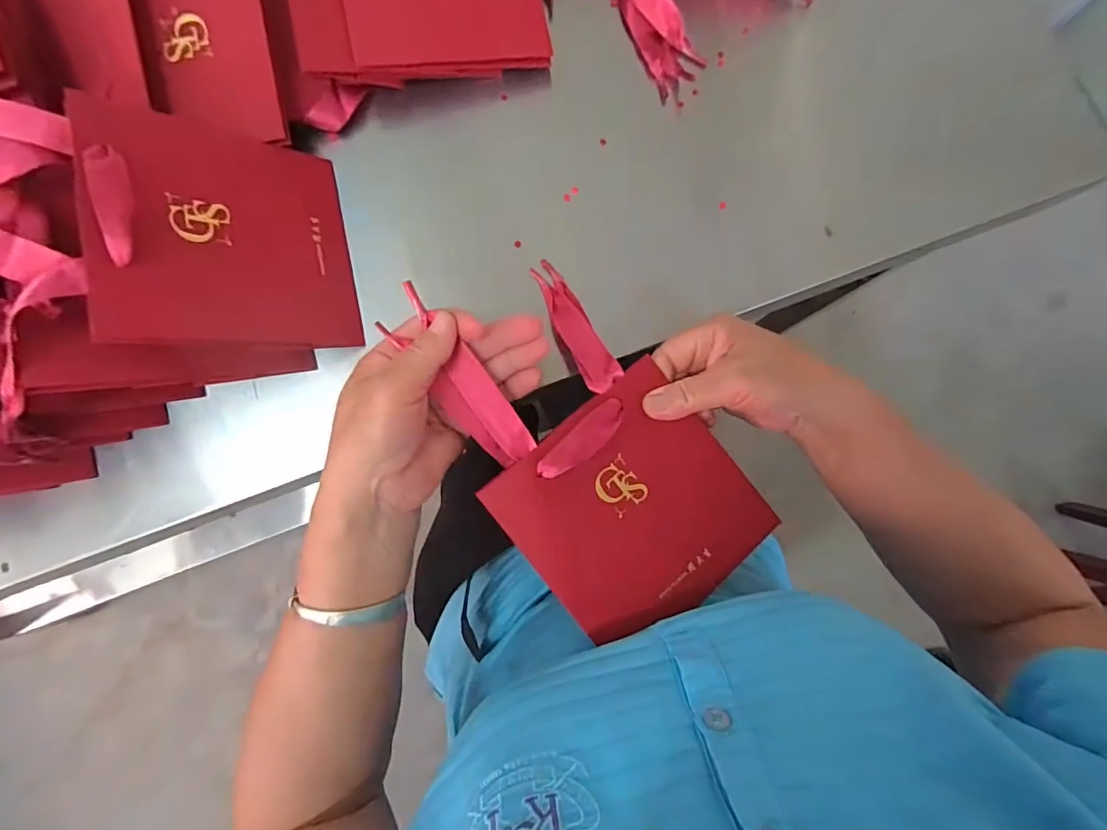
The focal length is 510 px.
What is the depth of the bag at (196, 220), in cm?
30.6
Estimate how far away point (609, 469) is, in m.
0.280
